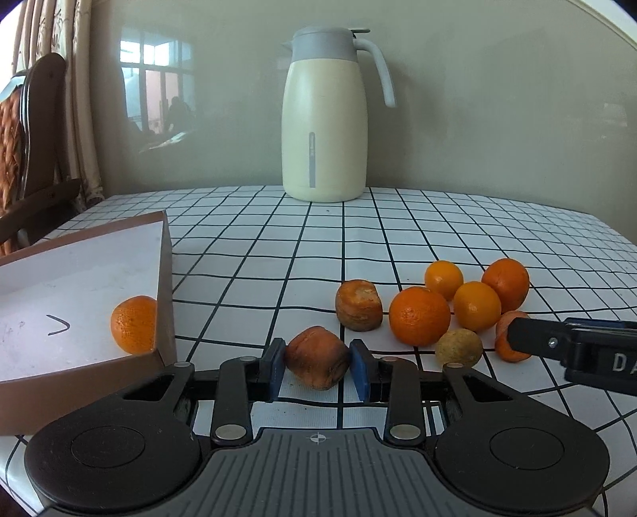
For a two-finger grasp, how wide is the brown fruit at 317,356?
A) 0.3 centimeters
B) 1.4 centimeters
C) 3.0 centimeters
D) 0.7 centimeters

C)

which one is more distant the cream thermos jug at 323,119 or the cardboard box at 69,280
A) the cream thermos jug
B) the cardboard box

A)

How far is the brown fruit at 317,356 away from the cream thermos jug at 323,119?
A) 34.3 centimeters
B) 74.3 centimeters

A)

